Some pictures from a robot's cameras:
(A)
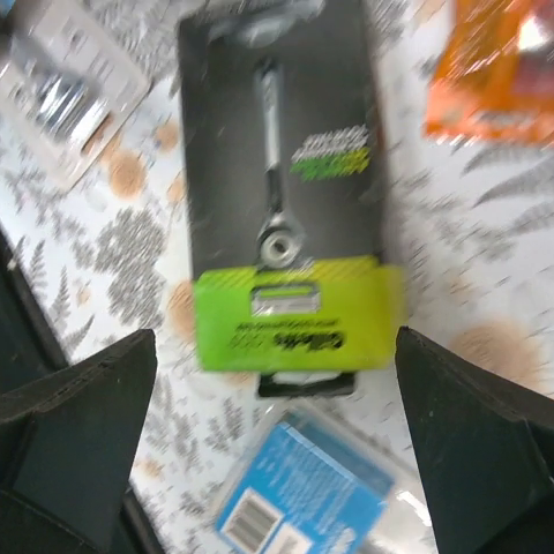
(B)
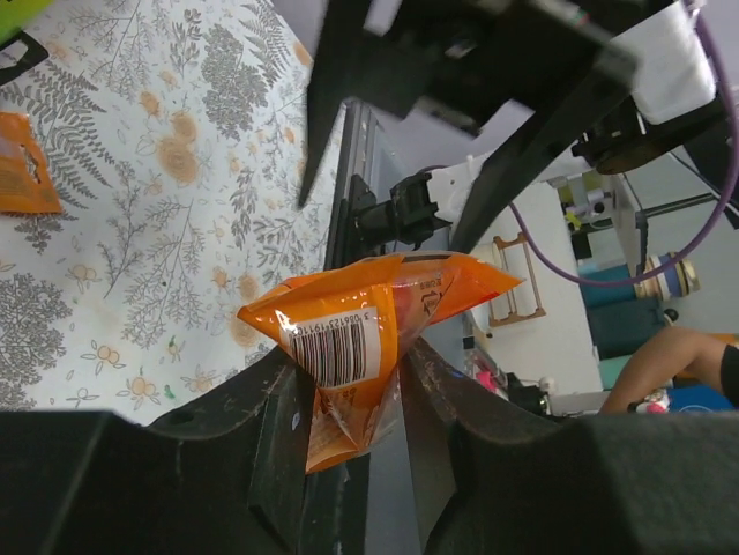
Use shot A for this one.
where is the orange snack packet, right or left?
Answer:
right
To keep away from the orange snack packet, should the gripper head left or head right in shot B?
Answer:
right
